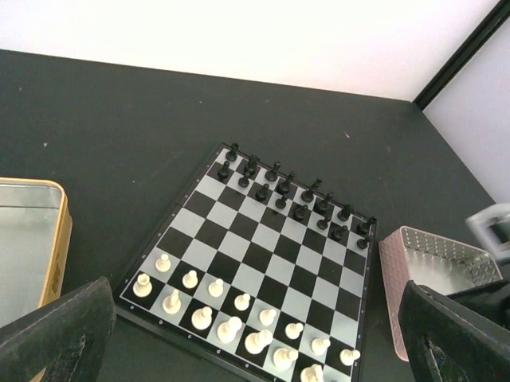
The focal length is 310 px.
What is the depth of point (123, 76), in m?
0.524
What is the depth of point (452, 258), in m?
0.503
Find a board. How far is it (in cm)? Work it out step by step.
Location: (218, 232)
Endpoints: (163, 224), (363, 327)
Size in the image = sqrt((363 - 163)^2 + (327 - 224)^2) = 225 px
Real size: about 26.8 cm
Distance from the camera = focal length * real size / size in the image = 310 * 26.8 / 225 = 36.9 cm
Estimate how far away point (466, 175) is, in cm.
69.3
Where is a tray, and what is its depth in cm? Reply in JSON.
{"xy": [440, 263], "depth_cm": 49.6}
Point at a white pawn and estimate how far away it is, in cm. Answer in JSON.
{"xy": [142, 286], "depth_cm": 30.7}
